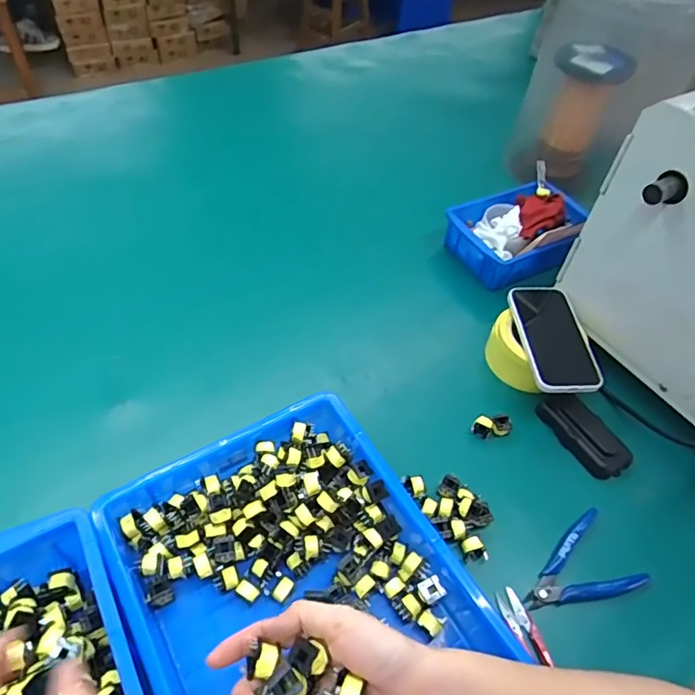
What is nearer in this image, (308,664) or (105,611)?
(308,664)

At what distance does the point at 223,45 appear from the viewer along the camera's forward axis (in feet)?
7.47

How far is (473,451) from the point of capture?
57.4cm

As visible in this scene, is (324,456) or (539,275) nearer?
(324,456)

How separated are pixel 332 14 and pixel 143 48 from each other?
81.2 centimetres

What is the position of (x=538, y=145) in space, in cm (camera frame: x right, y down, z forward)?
(29.5, -31.3, 80.6)

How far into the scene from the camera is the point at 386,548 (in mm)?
471

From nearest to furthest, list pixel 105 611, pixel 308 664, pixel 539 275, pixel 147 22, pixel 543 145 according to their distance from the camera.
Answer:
pixel 308 664 < pixel 105 611 < pixel 539 275 < pixel 543 145 < pixel 147 22

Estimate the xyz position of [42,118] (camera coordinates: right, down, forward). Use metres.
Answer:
(-0.518, -0.389, 0.884)

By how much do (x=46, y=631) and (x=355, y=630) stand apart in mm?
237

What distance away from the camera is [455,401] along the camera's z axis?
60.6 cm

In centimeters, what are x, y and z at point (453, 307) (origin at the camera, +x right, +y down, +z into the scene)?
(16.0, -6.1, 78.4)

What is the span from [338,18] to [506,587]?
2.41 meters

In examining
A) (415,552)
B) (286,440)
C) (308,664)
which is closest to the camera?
(308,664)

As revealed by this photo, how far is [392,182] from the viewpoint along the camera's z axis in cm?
86.5

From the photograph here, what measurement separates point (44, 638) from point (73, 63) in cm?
236.9

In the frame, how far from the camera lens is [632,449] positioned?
569 millimetres

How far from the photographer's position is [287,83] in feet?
3.27

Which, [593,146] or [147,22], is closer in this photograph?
[593,146]

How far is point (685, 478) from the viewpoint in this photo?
56.2 cm

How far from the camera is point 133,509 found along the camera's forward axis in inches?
18.08

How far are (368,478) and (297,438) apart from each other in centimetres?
7.9

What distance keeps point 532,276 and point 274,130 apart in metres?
0.53
